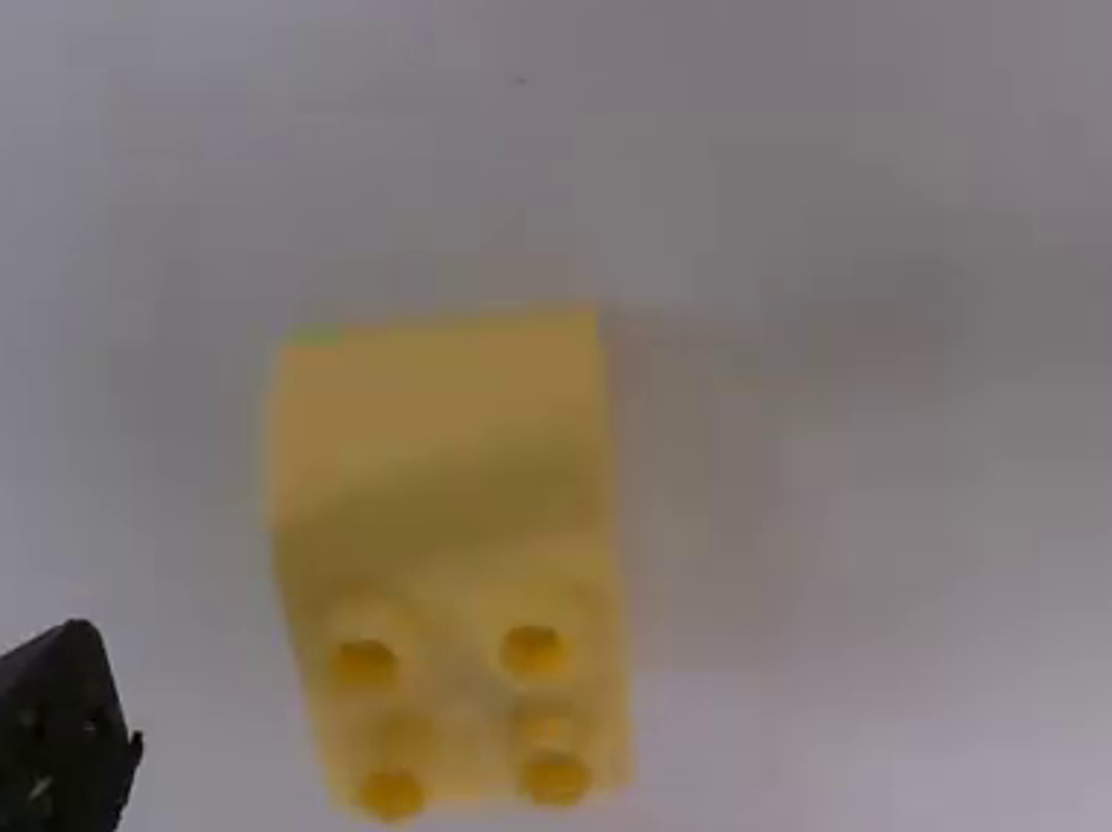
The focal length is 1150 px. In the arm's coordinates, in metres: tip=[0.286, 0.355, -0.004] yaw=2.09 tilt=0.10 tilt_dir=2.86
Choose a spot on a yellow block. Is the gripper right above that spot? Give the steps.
Yellow block: pixel (441, 548)
Going straight down, the gripper lands at: (658, 481)
Error right in the image ≈ -0.020 m
Error up in the image ≈ 0.009 m (as if seen from straight overhead; perspective puts the point's pixel below the landing spot)
Image right, in the arm's axes = (cos(yaw), sin(yaw)) = (cos(2.09), sin(2.09)) = (-0.496, 0.868)
Image up, in the arm's axes = (-sin(yaw), cos(yaw)) = (-0.868, -0.496)
Move = error right × image right + error up × image up = -0.020 × (-0.496, 0.868) + 0.009 × (-0.868, -0.496) = (0.002, -0.022) m
New position = tip + move = (0.286, 0.355) + (0.002, -0.022) = (0.288, 0.333) m
Length of the move = √(0.002² + (-0.022)²) = 0.022 m
Lined up (within 0.02 m)? 0.022 ≥ 0.02, so no
